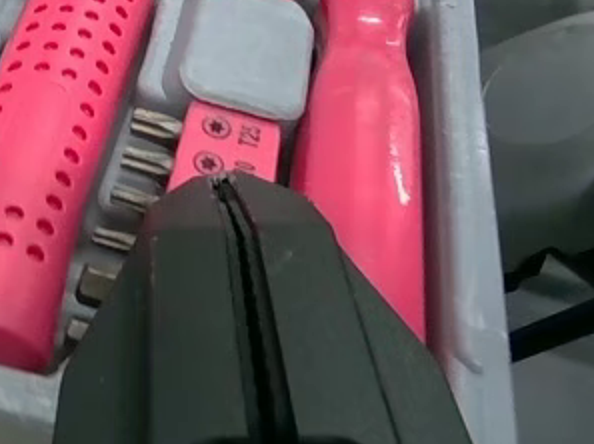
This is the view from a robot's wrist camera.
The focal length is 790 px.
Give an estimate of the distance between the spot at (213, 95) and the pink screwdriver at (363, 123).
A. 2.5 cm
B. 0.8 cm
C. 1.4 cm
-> A. 2.5 cm
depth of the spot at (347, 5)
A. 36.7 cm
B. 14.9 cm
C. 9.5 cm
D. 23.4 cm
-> B. 14.9 cm
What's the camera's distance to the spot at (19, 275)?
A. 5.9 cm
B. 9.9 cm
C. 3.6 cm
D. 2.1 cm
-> B. 9.9 cm
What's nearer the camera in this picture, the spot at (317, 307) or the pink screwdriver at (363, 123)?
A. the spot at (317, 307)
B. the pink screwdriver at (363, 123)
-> A. the spot at (317, 307)
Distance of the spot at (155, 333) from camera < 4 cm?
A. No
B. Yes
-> A. No
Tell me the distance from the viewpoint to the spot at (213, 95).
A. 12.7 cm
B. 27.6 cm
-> A. 12.7 cm
